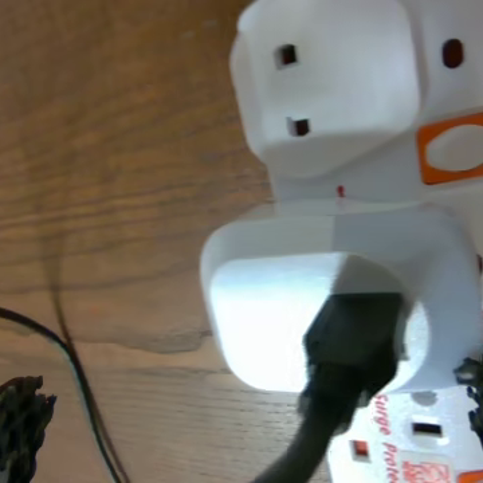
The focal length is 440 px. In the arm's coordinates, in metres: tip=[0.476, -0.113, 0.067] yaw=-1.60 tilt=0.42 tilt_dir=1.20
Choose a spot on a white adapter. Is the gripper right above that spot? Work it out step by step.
White adapter: pixel (274, 311)
Where the gripper would land: (268, 357)
Offset right in the image ≈ 0.001 m
Offset up in the image ≈ 0.013 m
Image right, in the arm's axes = (cos(yaw), sin(yaw)) = (cos(-1.60), sin(-1.60)) = (-0.029, -1.000)
Image up, in the arm's axes = (-sin(yaw), cos(yaw)) = (1.000, -0.029)
Move = offset right × image right + offset up × image up = 0.001 × (-0.029, -1.000) + 0.013 × (1.000, -0.029) = (0.013, -0.001) m
Target = tip + move = (0.476, -0.113) + (0.013, -0.001) = (0.489, -0.114) m
Distance to move = √(0.013² + (-0.001)²) = 0.013 m
Lined up (within 0.02 m)? 0.013 < 0.02, so yes
